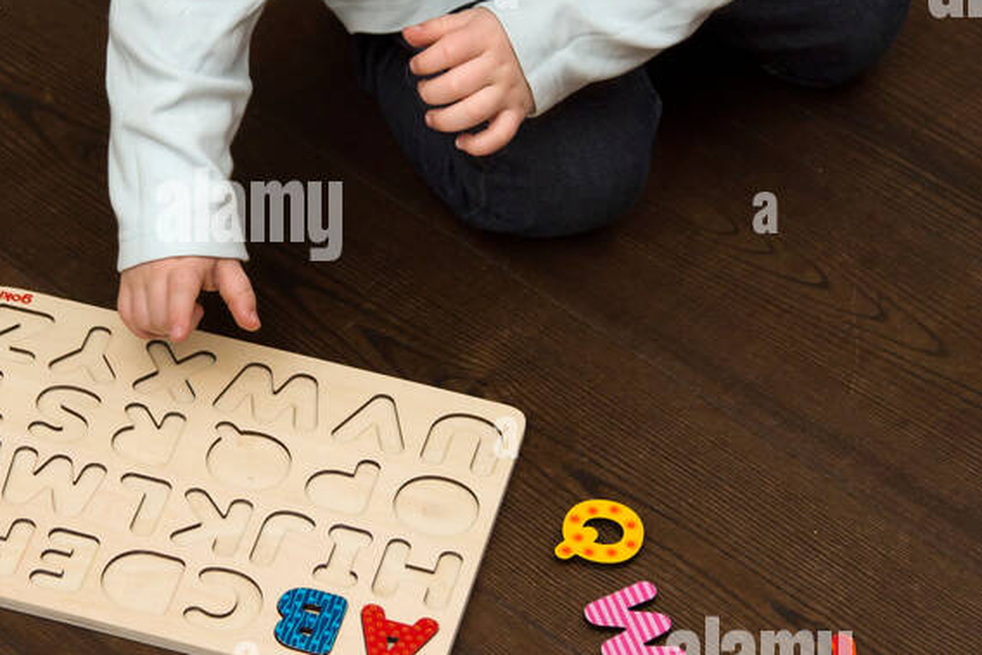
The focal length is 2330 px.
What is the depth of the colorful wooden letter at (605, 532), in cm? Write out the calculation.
Endpoints: (556, 544), (644, 543)
Real span ~ 4.2 cm
Span in the image = sqrt((644 - 556)**2 + (544 - 543)**2) = 88 px
Distance = focal length * real span / span in the image = 2330 * 4.2 / 88 = 111.2 cm
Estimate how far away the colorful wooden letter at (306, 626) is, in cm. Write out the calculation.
Endpoints: (276, 609), (347, 609)
Real span ~ 3.2 cm
Span in the image = 347 - 276 = 71 px
Distance = focal length * real span / span in the image = 2330 * 3.2 / 71 = 105.0 cm
